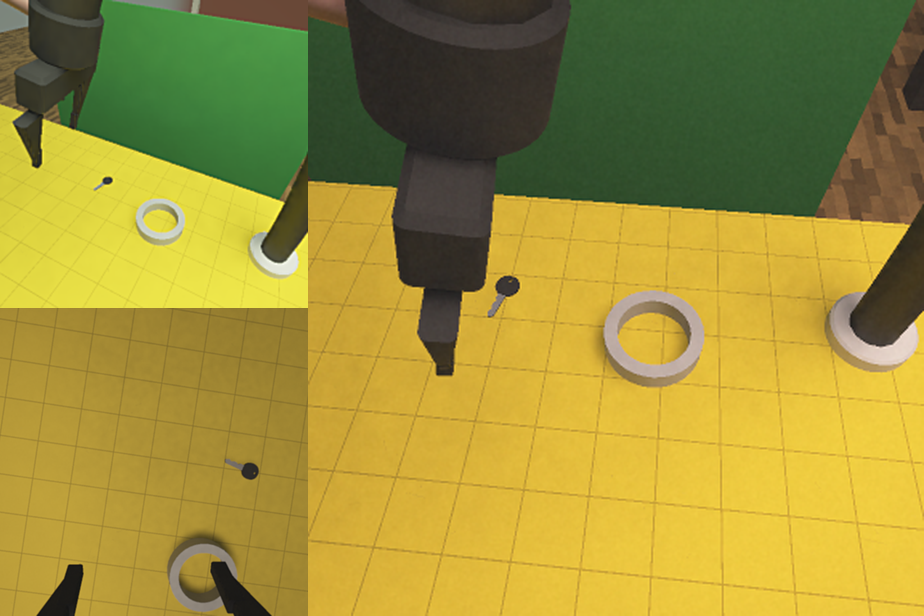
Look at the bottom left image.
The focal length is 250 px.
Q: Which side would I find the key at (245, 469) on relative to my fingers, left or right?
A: right
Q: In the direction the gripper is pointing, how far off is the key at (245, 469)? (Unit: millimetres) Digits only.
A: 253
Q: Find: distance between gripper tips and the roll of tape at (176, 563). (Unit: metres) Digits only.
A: 0.264
